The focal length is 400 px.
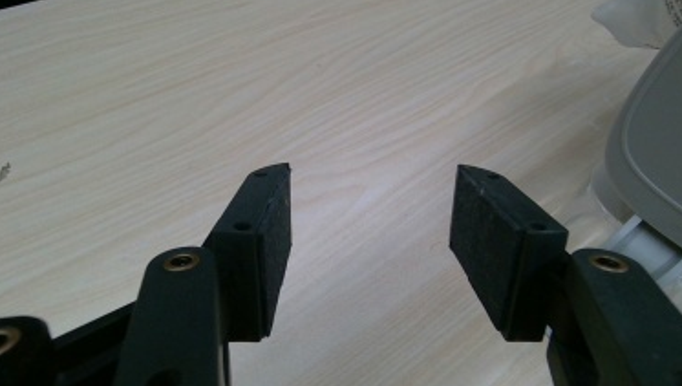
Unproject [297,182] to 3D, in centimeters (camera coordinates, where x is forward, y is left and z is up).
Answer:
(26.1, 2.9, 0.7)

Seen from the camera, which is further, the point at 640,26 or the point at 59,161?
the point at 59,161

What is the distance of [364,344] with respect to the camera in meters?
0.20

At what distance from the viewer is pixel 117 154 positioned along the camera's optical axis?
0.893 feet

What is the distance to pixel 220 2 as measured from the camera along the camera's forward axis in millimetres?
392

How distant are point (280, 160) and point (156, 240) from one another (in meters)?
0.09

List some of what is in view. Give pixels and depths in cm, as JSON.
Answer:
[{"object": "pouch", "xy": [635, 10], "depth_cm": 22.7}]

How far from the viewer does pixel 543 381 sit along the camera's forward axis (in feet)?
0.62

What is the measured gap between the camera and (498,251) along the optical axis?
0.09 metres

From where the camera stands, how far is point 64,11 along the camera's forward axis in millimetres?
374

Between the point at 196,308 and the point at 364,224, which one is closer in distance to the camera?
the point at 196,308

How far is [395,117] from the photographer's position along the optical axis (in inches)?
11.77

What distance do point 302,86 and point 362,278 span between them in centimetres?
16.9

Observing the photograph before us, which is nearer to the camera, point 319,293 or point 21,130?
point 319,293

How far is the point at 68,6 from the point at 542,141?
439 millimetres

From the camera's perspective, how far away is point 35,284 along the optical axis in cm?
21.6

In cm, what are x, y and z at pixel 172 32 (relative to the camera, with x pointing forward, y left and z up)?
(36.0, 15.1, 14.5)

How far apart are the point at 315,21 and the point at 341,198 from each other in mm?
207
